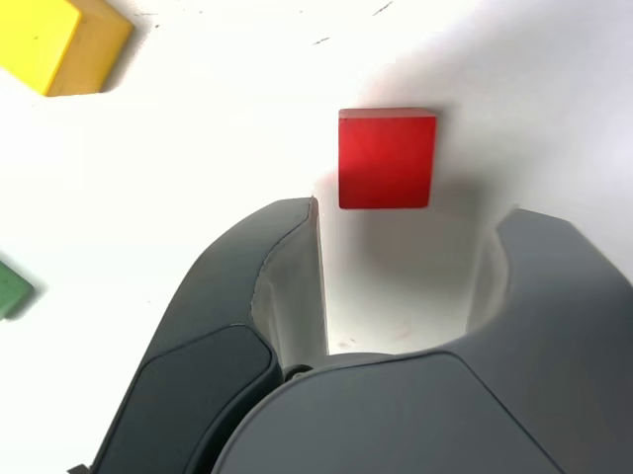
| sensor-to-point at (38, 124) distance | 21 centimetres |
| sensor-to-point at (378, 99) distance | 19 centimetres |
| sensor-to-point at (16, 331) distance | 27 centimetres |
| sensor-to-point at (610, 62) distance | 18 centimetres |
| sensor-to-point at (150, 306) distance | 25 centimetres |
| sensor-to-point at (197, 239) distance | 23 centimetres |
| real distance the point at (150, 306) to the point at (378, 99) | 19 centimetres |
